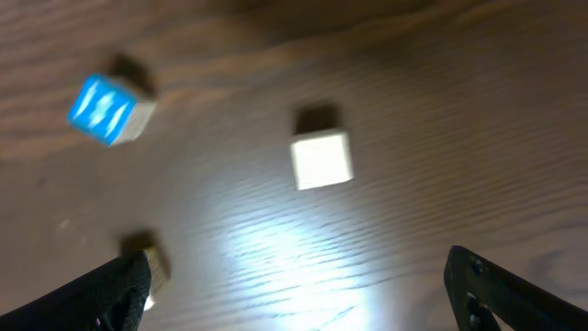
### From the camera, how far is the white block seen at (321, 158)? Roughly is fine.
7 inches

### Which of the spot at (112, 99) and the spot at (40, 82) is at the front, depth-wise?
the spot at (112, 99)

### From where this photo was taken, how far away is the blue-faced block seen at (108, 108)? Roughly is fine.
7 inches

### In this picture, how far from the camera is the spot at (365, 228)? Roughly is fine.
9 inches

### Along the viewing direction, how far away is the spot at (419, 126)? Roughly is fine.
8 inches

### Between the spot at (269, 256) and the blue-faced block seen at (108, 108), what's the distance? Roughly is fine.
6 inches

